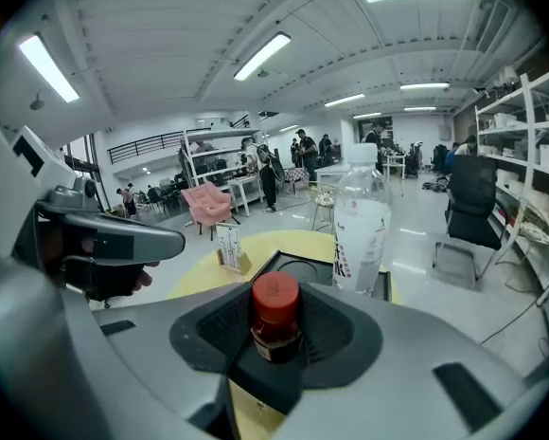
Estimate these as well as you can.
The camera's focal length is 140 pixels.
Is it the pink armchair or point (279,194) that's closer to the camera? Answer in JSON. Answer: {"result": "pink armchair"}
